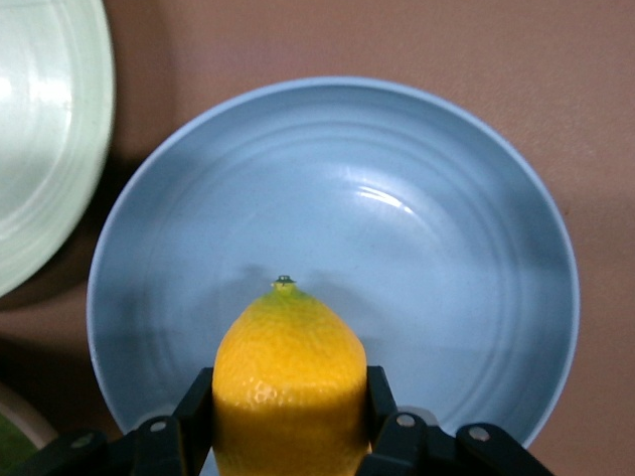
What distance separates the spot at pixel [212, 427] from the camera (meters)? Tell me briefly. Around 0.131 metres.
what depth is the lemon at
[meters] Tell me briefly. Depth: 0.118 metres.
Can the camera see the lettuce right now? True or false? false
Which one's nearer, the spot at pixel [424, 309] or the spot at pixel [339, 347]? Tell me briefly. The spot at pixel [339, 347], it seems.
